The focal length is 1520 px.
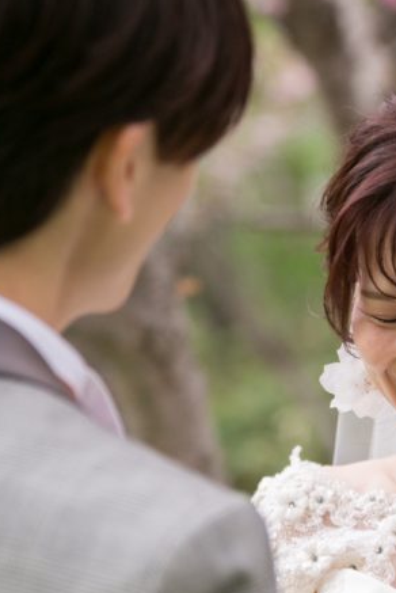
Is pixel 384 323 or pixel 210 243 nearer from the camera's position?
pixel 384 323

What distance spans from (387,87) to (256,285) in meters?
7.43

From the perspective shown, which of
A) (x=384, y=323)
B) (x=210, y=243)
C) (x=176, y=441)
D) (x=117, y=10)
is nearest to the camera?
(x=117, y=10)

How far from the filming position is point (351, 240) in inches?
96.0

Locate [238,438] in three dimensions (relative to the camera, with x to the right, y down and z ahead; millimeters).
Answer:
(309, 1099, 11733)

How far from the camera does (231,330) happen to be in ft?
44.8

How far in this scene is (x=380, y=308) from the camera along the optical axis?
2430 mm

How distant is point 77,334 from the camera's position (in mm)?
4605

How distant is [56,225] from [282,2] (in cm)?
603

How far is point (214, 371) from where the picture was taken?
44.5 feet

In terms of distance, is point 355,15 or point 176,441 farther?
point 355,15

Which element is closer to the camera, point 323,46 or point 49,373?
point 49,373

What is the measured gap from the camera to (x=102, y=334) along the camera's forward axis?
449 centimetres

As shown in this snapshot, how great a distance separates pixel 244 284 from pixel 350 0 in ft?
21.9

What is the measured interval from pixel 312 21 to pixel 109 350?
9.69ft

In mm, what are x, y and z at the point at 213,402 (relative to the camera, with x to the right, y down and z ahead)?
(126, 848, 12195)

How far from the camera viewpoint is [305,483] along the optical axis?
266 centimetres

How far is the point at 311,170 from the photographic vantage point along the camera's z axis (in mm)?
15689

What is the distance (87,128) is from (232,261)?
12385 mm

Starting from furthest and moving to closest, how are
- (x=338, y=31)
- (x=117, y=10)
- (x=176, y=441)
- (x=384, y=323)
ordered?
(x=338, y=31) > (x=176, y=441) > (x=384, y=323) > (x=117, y=10)

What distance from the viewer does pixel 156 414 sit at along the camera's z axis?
4.82 meters

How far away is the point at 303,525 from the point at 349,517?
0.27 feet

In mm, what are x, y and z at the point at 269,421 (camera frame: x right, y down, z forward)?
(546, 956, 11643)
